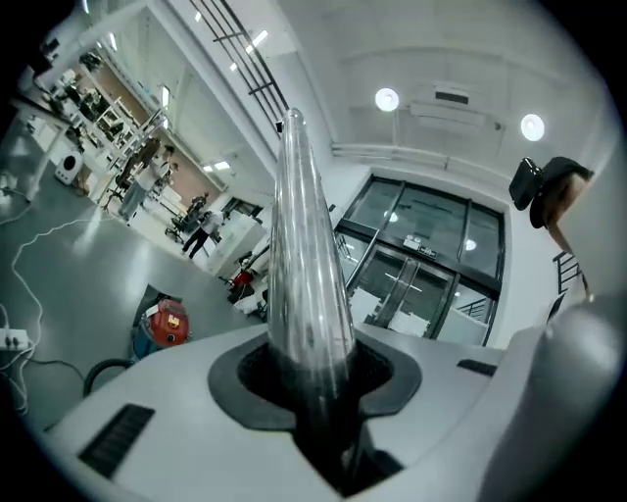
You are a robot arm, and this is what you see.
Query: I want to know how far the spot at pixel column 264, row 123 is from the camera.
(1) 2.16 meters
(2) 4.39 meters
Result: 1
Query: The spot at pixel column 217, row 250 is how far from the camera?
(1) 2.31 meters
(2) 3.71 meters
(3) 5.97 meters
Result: 2
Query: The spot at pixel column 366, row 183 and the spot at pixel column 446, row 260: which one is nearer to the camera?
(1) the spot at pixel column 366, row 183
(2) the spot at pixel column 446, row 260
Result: 2
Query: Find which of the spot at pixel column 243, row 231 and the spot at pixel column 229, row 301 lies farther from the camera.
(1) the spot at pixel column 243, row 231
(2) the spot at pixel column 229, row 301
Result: 1
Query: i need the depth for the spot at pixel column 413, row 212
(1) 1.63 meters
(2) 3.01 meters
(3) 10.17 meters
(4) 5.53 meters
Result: 2
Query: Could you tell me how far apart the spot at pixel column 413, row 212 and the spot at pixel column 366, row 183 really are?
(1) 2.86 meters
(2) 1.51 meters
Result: 2
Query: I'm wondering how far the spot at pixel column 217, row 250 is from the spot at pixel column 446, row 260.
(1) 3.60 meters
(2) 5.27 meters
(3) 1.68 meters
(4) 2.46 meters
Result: 2
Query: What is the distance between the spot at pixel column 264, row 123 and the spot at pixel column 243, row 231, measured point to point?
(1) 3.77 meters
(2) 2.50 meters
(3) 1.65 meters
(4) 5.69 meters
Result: 2
